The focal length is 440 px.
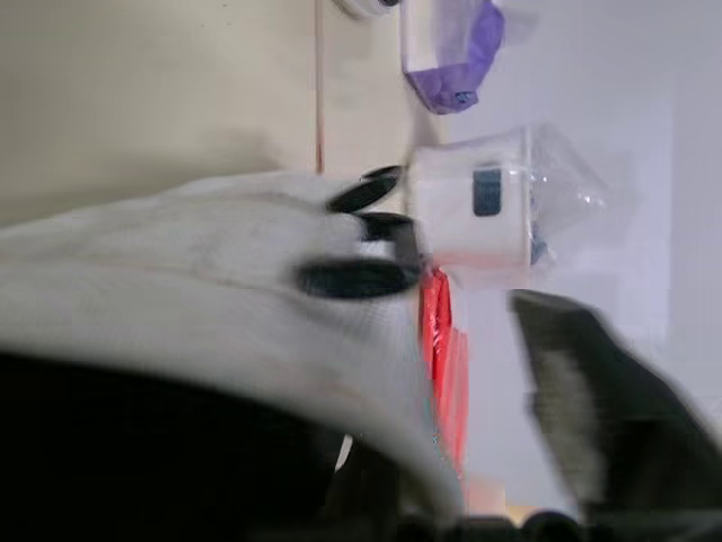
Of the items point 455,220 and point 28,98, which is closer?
point 28,98

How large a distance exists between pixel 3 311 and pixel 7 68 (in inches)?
1.77

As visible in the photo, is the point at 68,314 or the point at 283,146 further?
the point at 283,146

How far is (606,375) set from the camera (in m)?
0.068

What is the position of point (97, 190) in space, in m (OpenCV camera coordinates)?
(-0.059, -0.019, 0.097)

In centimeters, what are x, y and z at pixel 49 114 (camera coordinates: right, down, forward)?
(-6.3, -3.2, 8.7)

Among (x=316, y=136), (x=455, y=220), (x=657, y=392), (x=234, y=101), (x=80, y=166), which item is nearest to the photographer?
(x=657, y=392)

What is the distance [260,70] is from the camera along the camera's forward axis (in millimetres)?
168

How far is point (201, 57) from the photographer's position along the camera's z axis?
134 mm

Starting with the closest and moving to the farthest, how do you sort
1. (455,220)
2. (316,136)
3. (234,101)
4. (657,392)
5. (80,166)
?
(657,392) < (80,166) < (234,101) < (316,136) < (455,220)

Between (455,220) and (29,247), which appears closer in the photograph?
(29,247)

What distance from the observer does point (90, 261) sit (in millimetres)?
83

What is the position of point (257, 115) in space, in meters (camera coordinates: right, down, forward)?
(-0.041, -0.061, 0.168)

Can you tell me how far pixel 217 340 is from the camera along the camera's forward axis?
0.079m

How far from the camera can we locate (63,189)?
90 mm

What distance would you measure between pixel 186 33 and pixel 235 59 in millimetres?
26

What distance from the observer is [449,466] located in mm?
73

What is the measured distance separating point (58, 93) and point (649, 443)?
0.125 m

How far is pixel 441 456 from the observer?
0.239ft

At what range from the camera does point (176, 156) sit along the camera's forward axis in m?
0.122

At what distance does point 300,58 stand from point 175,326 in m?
0.165

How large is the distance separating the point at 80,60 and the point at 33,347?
6.3 centimetres

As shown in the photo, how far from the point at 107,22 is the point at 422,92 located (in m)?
0.343
